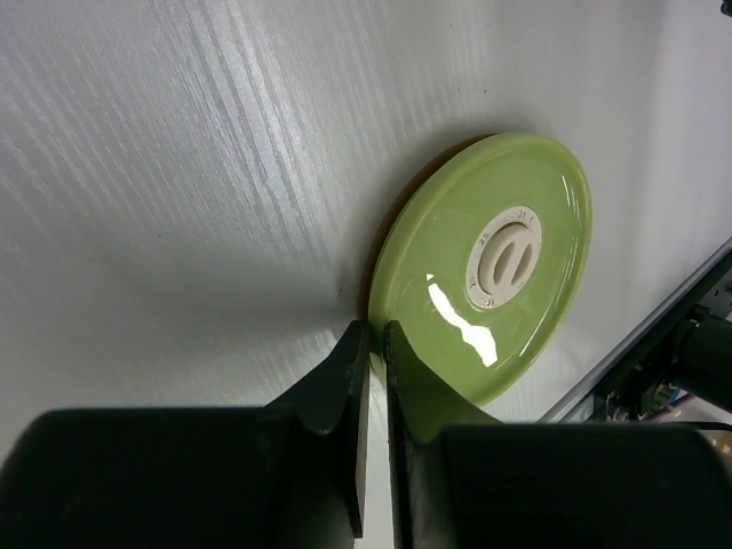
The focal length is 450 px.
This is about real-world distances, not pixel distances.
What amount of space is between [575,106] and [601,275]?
107 mm

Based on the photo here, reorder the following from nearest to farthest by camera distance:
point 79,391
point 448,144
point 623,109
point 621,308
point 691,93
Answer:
point 79,391, point 448,144, point 623,109, point 691,93, point 621,308

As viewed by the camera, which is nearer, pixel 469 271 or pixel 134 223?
pixel 134 223

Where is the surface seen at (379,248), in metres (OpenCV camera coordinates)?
(0.002, -0.009, 0.150)

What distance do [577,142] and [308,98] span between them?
12.9 centimetres

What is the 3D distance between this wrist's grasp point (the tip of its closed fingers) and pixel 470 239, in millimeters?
49

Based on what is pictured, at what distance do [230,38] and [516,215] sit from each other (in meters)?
0.116

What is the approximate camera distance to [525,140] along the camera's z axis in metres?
0.156

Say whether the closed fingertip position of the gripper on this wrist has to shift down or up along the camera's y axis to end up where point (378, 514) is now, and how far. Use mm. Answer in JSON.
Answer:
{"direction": "down", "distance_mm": 94}

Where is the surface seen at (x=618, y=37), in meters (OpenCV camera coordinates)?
(0.101, -0.098, 0.181)

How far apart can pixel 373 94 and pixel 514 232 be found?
0.077 meters

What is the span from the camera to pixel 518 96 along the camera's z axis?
0.161m

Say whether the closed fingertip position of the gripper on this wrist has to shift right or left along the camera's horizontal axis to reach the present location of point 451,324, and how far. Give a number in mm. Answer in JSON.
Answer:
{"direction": "right", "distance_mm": 30}

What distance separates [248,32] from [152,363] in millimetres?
86

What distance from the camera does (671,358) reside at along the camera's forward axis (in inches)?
13.36

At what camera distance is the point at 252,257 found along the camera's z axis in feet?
0.406

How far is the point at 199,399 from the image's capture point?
13.1 centimetres

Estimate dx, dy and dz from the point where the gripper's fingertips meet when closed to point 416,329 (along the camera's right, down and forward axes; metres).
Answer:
(0.015, 0.001, 0.014)

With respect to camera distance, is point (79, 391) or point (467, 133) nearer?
point (79, 391)

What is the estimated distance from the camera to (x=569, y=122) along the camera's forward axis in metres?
0.183

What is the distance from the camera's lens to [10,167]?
8.7 cm

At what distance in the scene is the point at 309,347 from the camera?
0.148 m

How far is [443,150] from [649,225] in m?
0.183

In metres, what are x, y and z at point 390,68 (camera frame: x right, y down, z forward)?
(0.005, -0.059, 0.127)

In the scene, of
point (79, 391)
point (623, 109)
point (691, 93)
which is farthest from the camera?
point (691, 93)

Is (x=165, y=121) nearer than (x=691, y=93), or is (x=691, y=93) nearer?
(x=165, y=121)

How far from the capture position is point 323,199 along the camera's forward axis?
5.12 inches
